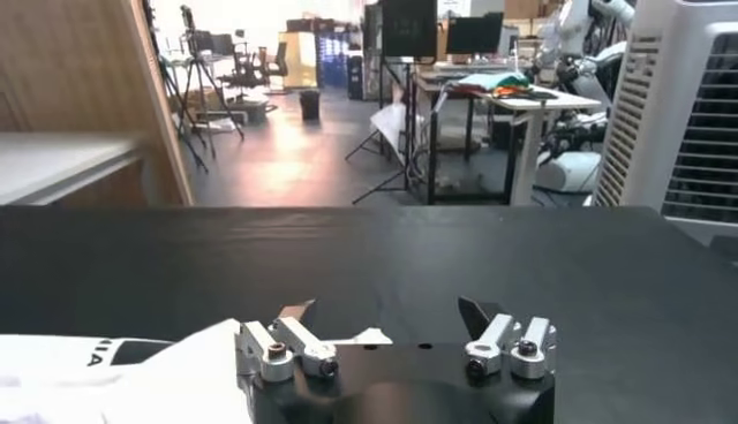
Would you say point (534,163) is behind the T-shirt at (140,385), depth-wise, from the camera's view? Yes.
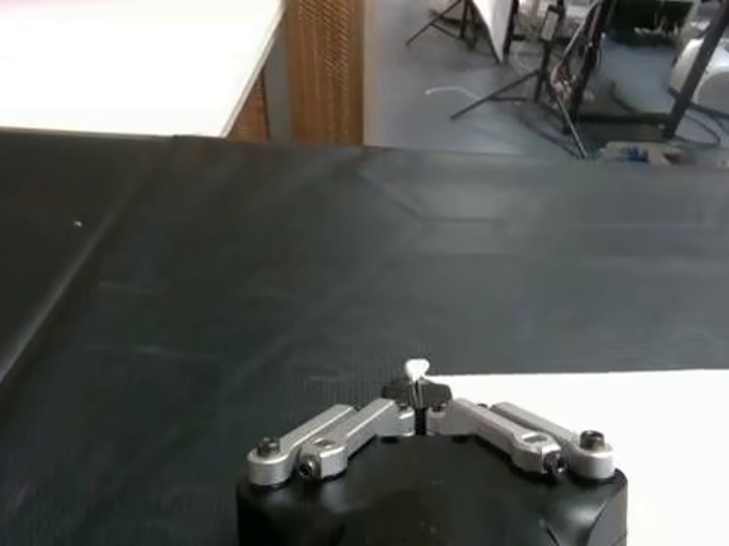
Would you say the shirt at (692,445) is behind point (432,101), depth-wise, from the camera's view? No.
